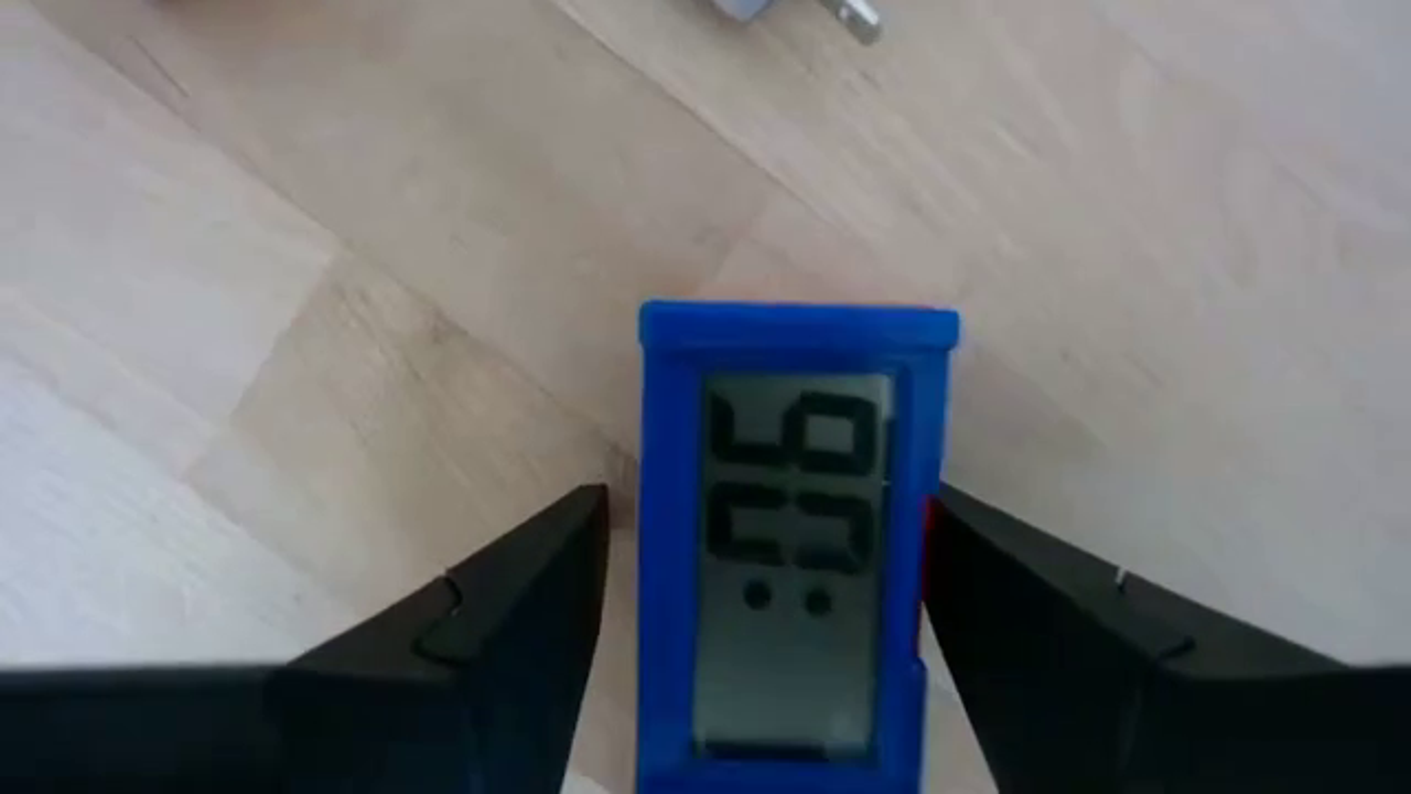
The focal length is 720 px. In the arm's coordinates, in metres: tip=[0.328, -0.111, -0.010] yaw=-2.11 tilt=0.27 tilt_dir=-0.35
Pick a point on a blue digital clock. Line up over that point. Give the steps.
Blue digital clock: at (799, 541)
Going straight down, the gripper lands at: (771, 514)
Gap right in the image ≈ 0.003 m
Gap up in the image ≈ 0.001 m
Image right, in the arm's axes = (cos(yaw), sin(yaw)) = (cos(-2.11), sin(-2.11)) = (-0.513, -0.858)
Image up, in the arm's axes = (-sin(yaw), cos(yaw)) = (0.858, -0.513)
Move = gap right · image right + gap up · image up = 0.003 · (-0.513, -0.858) + 0.001 · (0.858, -0.513) = (-0.001, -0.003) m
Target = tip + move = (0.328, -0.111) + (-0.001, -0.003) = (0.327, -0.114) m
Length of the move = √((-0.001)² + (-0.003)²) = 0.003 m
Already lined up (within 0.02 m)? 0.003 < 0.02, so yes
